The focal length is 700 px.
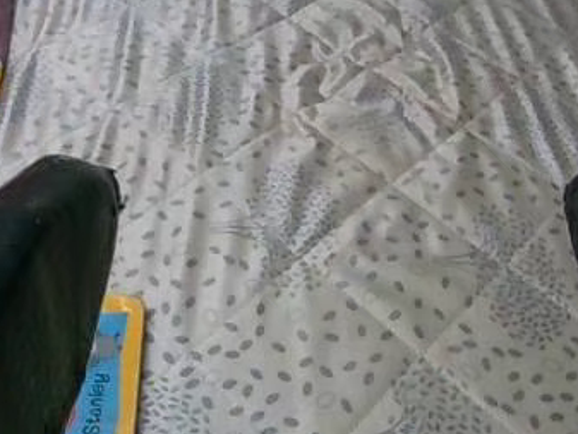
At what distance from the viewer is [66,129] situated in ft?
1.650

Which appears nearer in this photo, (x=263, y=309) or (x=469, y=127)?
(x=263, y=309)

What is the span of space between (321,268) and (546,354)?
147 millimetres

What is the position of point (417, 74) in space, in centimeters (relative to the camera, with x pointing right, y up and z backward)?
(11.0, 12.2, -58.8)

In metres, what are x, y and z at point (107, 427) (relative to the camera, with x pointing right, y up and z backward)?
(-0.093, -0.107, -0.373)

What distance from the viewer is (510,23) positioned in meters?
0.652

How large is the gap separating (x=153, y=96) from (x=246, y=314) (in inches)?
7.76

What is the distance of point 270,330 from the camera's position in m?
0.427

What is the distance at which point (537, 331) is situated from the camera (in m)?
0.449

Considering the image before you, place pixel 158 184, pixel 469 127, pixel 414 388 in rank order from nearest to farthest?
pixel 414 388 → pixel 158 184 → pixel 469 127

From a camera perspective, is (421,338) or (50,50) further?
(50,50)

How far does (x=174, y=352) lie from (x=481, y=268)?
208mm

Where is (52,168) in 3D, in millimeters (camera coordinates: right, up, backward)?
(-29, 6, -87)

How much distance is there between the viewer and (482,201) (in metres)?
0.508

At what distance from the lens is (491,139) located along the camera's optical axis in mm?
551

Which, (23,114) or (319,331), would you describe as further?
(23,114)

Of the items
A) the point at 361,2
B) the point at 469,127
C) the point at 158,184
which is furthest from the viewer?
the point at 361,2

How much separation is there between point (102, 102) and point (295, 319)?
0.744 feet

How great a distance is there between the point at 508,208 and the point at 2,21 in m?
0.418

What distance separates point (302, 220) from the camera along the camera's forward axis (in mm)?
479

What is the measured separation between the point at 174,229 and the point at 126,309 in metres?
0.070

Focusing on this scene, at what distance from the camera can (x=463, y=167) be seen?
527 mm

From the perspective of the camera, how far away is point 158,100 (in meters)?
0.530
